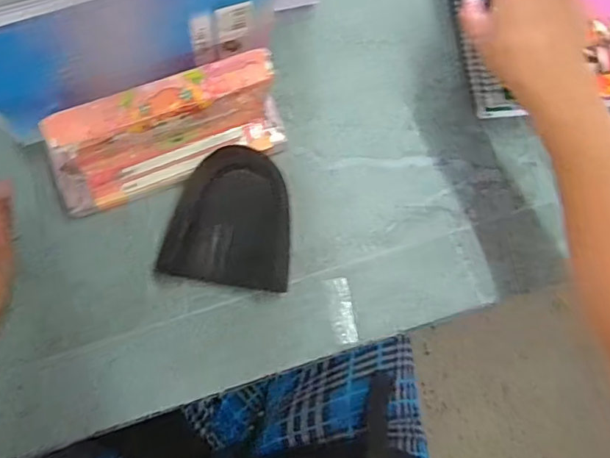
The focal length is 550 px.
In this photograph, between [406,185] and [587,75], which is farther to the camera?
[406,185]

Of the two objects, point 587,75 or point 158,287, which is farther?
point 158,287

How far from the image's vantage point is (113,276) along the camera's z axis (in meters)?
0.433

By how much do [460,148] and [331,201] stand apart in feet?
0.407

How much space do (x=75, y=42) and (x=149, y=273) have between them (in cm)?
18.5

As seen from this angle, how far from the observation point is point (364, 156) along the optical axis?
1.569ft

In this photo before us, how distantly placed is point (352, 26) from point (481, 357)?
42.12 inches

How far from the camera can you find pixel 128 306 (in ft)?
1.415

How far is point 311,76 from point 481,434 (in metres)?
1.134

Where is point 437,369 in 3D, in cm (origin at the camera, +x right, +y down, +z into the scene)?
(30.0, 32.2, 134.6)

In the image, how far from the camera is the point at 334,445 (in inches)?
21.93

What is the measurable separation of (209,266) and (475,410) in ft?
3.645

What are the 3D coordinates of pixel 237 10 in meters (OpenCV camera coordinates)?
(-0.043, -0.139, 0.342)

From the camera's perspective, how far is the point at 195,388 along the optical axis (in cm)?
43.2

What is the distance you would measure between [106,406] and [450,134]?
14.23 inches

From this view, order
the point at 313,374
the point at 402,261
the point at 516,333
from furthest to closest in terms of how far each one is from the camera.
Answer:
the point at 516,333, the point at 313,374, the point at 402,261

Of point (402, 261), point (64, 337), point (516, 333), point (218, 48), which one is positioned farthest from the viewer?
point (516, 333)

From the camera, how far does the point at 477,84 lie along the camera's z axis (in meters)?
0.497

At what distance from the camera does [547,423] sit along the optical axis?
1402mm

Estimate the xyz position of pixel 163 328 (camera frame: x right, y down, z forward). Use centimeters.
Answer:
(-11.3, 7.9, 43.2)

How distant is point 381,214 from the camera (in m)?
0.469

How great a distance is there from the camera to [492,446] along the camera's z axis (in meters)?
1.374

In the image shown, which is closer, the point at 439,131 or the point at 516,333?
the point at 439,131
